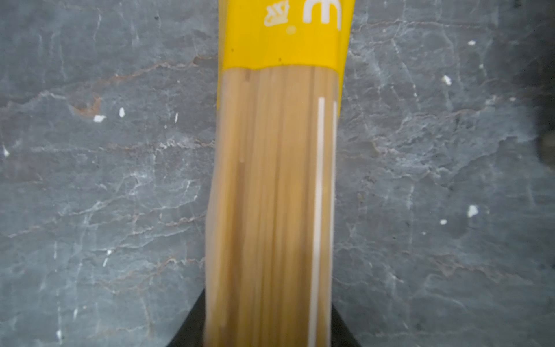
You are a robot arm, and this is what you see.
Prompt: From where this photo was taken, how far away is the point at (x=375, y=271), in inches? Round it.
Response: I'd estimate 4 inches.

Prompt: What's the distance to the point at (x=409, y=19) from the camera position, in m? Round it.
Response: 0.12 meters from the camera.

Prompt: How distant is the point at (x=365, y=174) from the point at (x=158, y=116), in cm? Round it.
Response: I'd say 12 centimeters.

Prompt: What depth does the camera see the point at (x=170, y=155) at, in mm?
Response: I'd say 112 millimeters.

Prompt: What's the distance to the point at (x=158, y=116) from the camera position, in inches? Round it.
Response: The camera is 5 inches from the point at (x=158, y=116).

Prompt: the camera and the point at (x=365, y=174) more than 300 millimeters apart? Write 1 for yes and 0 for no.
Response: 0

